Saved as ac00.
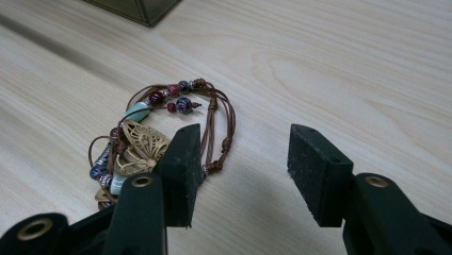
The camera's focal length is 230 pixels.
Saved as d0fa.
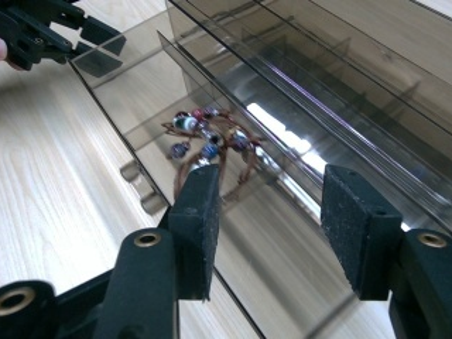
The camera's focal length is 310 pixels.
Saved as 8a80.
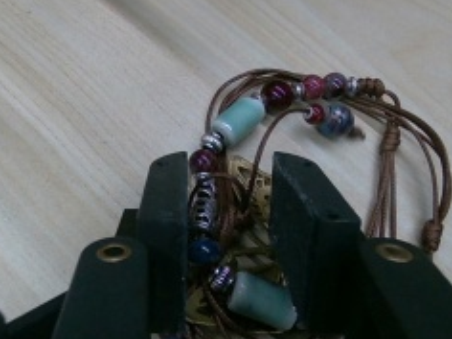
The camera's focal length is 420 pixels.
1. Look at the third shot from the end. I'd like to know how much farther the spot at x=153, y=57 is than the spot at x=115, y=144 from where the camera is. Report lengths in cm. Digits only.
4.4
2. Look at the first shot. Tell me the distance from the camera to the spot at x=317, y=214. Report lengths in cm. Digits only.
7.4
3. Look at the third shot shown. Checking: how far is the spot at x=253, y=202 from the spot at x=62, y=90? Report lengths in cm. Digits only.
6.9
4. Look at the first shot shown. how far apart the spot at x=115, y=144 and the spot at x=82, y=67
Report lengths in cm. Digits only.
8.0
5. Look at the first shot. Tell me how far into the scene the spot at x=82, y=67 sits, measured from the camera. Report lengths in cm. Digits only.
16.9
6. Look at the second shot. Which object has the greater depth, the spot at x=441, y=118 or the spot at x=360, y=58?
spot at x=360, y=58
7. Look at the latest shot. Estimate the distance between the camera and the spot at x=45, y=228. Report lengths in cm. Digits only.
10.8
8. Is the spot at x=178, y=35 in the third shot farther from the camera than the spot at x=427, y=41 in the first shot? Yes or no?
No
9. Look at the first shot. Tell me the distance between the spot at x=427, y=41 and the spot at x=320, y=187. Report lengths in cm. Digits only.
18.0
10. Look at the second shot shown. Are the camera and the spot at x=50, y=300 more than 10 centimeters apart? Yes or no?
No
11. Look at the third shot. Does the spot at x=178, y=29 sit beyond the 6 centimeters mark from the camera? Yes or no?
Yes
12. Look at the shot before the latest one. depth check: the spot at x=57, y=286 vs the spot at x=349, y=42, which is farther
spot at x=349, y=42
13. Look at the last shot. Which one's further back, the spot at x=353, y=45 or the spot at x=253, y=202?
spot at x=353, y=45
